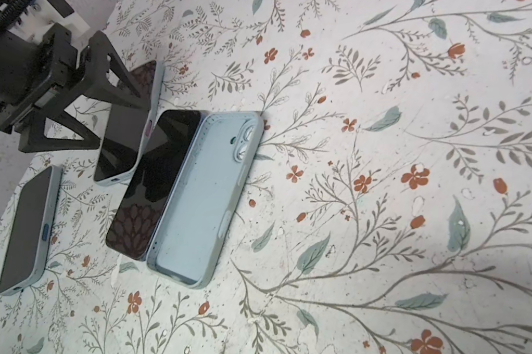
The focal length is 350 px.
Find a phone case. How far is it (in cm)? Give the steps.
Pixel: (188, 238)
Opposite edges: (174, 280), (234, 112)
Span in the image = sqrt((234 - 174)**2 + (280 - 112)**2) = 178 px
Actual span ~ 15.4 cm
Distance = focal length * actual span / span in the image = 350 * 15.4 / 178 = 30.3 cm
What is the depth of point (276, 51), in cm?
34.2
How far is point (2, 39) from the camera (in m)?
0.293
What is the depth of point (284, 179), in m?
0.278
